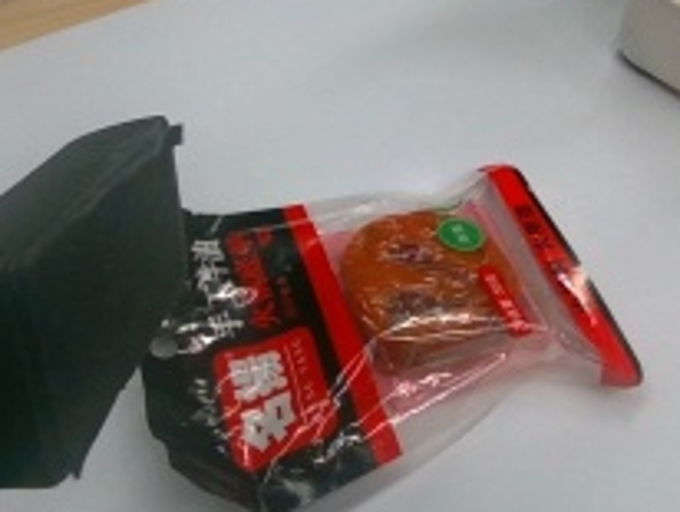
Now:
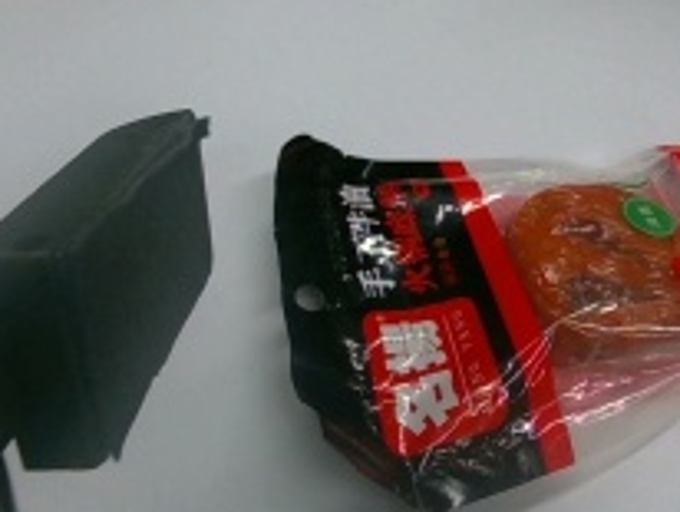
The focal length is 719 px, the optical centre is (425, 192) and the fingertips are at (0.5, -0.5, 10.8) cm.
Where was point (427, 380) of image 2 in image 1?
[270, 404]
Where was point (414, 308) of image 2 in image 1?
[259, 342]
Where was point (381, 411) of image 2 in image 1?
[230, 435]
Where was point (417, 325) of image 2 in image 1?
[262, 356]
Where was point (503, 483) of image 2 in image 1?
[341, 479]
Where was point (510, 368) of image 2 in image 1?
[338, 383]
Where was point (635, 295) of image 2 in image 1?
[445, 304]
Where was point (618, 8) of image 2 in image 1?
[451, 43]
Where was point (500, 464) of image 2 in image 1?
[335, 464]
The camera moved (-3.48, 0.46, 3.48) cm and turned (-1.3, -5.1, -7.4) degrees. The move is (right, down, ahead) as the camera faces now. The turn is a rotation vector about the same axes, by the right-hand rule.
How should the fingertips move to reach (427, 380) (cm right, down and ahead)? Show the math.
In image 1: (270, 404)
Lens distortion: small
Corrected for the turn = (270, 404) rotated by (1.3, 5.1, 7.4) degrees = (312, 366)
Parallax in x = 312 − 427 = -115 px
Pixels from centre = 312 − 425 = -113 px
Depth = (focal length × move right − pixels from centre × move ahead) / parallax = (719 × (-3.48) − (-113) × 3.48) / (-115) = (-2502.12 − (-393.24)) / (-115) = -2108.88 / (-115) = 18.3 cm
Right of the camera = (x − centre x) × depth / focal length = (427 − 425) × 18.3 / 719 = 0.1 cm
Down from the camera = (y − centre y) × depth / focal length = (380 − 192) × 18.3 / 719 = 4.8 cm
From the fingertips = (right, down, depth) − fingertips = (0.1, 4.8, 18.3) − (0.5, -0.5, 10.8) = (-0.4, 5.3, 7.5) cm
Would the fingertips close on that exact spot? no
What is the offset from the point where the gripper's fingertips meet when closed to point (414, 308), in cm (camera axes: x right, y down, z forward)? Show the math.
In image 1: (259, 342)
Lens distortion: small
Corrected for the turn = (259, 342) rotated by (1.3, 5.1, 7.4) degrees = (309, 305)
Parallax in x = 309 − 414 = -105 px
Pixels from centre = 309 − 425 = -116 px
Depth = (focal length × move right − pixels from centre × move ahead) / parallax = (719 × (-3.48) − (-116) × 3.48) / (-105) = (-2502.12 − (-403.68)) / (-105) = -2098.44 / (-105) = 20.0 cm
Right of the camera = (x − centre x) × depth / focal length = (414 − 425) × 20.0 / 719 = -0.3 cm
Down from the camera = (y − centre y) × depth / focal length = (308 − 192) × 20.0 / 719 = 3.2 cm
From the fingertips = (right, down, depth) − fingertips = (-0.3, 3.2, 20.0) − (0.5, -0.5, 10.8) = (-0.8, 3.7, 9.2) cm
Would the fingertips close on that exact spot? no
